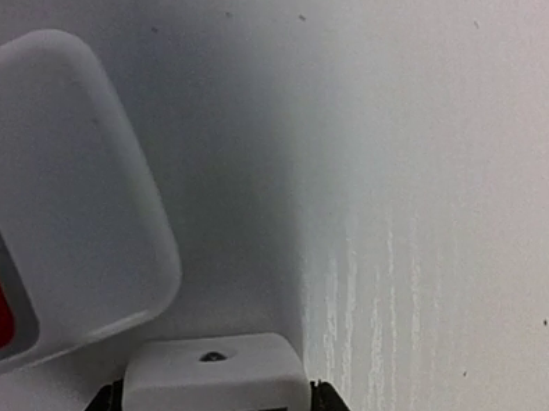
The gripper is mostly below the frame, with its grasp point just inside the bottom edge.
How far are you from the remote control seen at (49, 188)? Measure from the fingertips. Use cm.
about 5.9 centimeters
